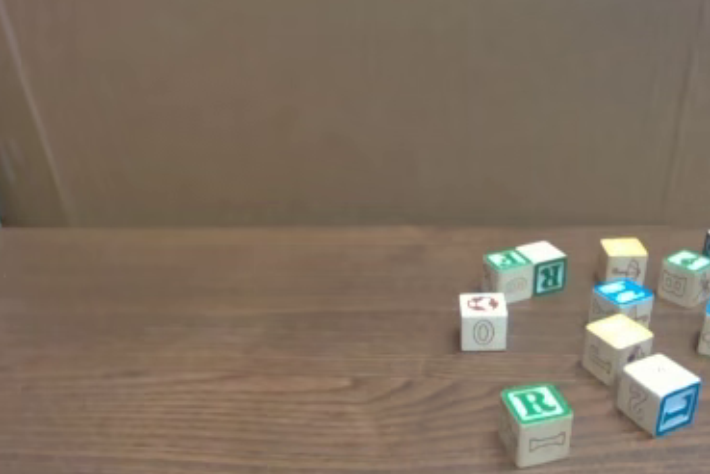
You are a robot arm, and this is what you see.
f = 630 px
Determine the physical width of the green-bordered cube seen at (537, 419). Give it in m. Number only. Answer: 0.037
